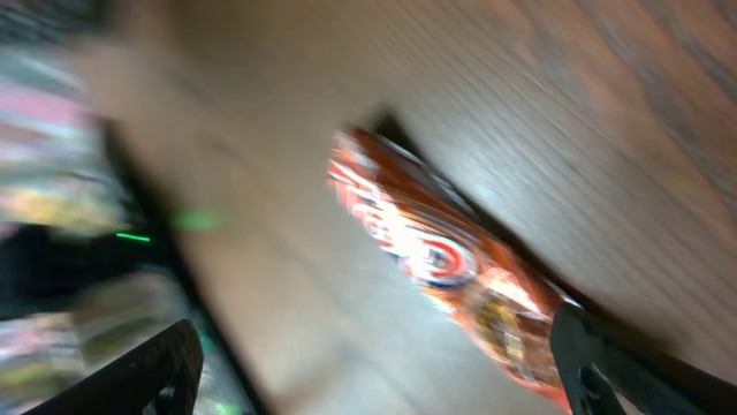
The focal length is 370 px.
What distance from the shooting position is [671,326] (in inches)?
5.40

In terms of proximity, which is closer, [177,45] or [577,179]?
[577,179]

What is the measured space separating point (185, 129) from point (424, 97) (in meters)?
0.25

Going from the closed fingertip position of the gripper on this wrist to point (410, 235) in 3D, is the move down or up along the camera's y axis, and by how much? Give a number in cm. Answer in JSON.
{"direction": "up", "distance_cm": 2.0}

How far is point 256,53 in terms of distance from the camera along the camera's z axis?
0.25 metres

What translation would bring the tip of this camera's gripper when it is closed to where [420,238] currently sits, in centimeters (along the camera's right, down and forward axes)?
(2.8, -1.9, 9.0)

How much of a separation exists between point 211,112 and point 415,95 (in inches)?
7.74

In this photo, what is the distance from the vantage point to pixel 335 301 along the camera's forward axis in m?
0.26

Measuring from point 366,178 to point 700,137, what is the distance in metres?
0.13

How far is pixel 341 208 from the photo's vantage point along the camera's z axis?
0.23m

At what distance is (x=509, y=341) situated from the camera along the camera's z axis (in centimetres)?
16.9

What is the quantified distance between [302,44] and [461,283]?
0.16 m

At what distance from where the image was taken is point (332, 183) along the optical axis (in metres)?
0.23

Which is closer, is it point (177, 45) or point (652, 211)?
point (652, 211)

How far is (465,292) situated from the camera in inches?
7.00

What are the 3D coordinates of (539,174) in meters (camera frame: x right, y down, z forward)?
(0.072, -0.013, 0.154)

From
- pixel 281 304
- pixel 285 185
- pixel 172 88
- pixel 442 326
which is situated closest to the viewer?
pixel 442 326

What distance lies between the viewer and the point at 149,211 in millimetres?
448

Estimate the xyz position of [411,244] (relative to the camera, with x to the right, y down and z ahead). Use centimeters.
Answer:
(2.4, 2.0, 18.9)

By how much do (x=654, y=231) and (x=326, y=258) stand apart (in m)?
0.18

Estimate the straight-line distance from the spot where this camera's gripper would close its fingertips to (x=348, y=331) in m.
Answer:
0.17

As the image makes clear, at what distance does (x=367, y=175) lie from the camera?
19.6 cm

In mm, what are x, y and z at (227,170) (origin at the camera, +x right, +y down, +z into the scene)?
(-115, -30, 312)

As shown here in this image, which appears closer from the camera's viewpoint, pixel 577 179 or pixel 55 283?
pixel 577 179

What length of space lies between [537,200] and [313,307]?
0.18m

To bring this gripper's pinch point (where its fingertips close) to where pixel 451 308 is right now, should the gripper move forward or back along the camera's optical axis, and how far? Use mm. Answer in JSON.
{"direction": "forward", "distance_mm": 89}

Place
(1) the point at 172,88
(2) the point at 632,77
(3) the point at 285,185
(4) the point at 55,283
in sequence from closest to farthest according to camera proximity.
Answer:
(2) the point at 632,77 → (3) the point at 285,185 → (1) the point at 172,88 → (4) the point at 55,283
